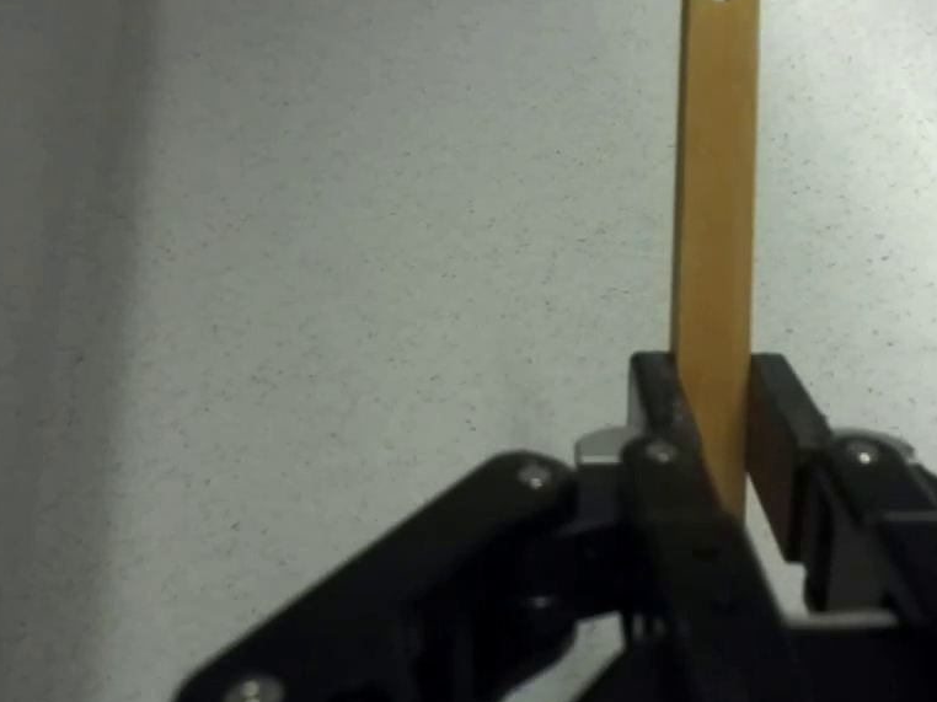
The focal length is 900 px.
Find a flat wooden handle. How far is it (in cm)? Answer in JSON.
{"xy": [718, 159], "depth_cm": 15.9}
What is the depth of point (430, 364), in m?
0.38
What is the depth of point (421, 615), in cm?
9.5
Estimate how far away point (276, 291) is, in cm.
42.9
